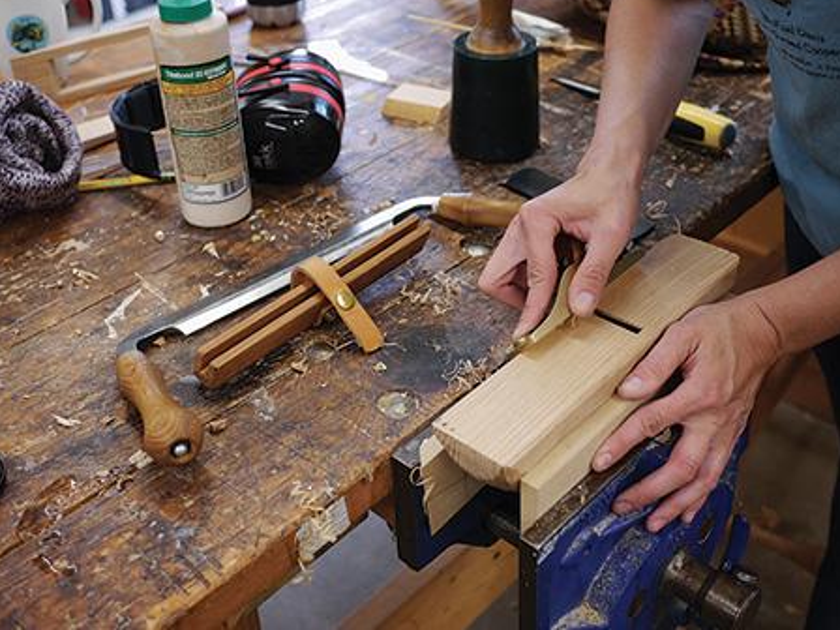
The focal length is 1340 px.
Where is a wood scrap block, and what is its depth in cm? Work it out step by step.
Location: (580, 362)
Edges: (460, 464), (722, 250)
Span in pixels = √((722 − 460)² + (464 − 250)²) = 338 px
Actual span ≈ 22.2 cm
Distance = focal length × actual span ÷ span in pixels = 1340 × 22.2 ÷ 338 = 88.0 cm
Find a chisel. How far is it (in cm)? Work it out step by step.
Location: (681, 122)
Edges: (552, 79), (734, 137)
Span in pixels = √((734 − 552)² + (137 − 79)²) = 191 px
Actual span ≈ 16.6 cm
Distance = focal length × actual span ÷ span in pixels = 1340 × 16.6 ÷ 191 = 116.5 cm
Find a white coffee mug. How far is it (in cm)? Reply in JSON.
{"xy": [29, 12], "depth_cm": 125.6}
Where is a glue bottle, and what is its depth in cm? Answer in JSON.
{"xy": [199, 100], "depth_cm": 100.0}
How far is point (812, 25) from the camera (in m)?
0.93
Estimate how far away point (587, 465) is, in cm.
86.4
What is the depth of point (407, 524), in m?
0.88
